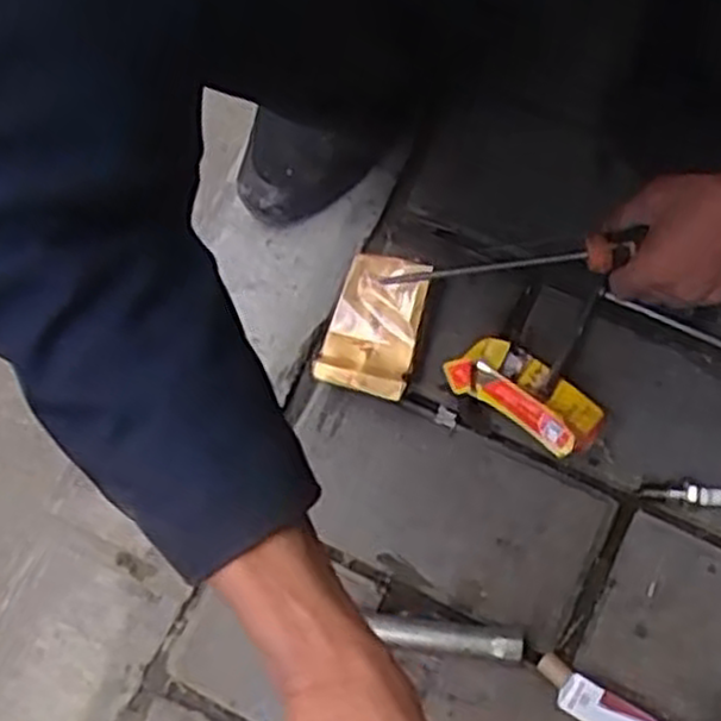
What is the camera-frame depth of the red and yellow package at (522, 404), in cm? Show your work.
Edges: (453, 358), (591, 443)
Physical size across the line of sight ≈ 11.5 cm
Size in the image = √((591 - 453)² + (443 - 358)²) = 162 px
Focal length ≈ 900 px
Distance from the camera = focal length × physical size / size in the image = 900 × 11.5 / 162 = 63.9 cm
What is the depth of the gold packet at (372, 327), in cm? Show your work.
Edges: (396, 257), (357, 391)
Physical size across the line of sight ≈ 10.3 cm
Size in the image = √((396 - 357)² + (391 - 257)²) = 140 px
Distance from the camera = focal length × physical size / size in the image = 900 × 10.3 / 140 = 66.2 cm
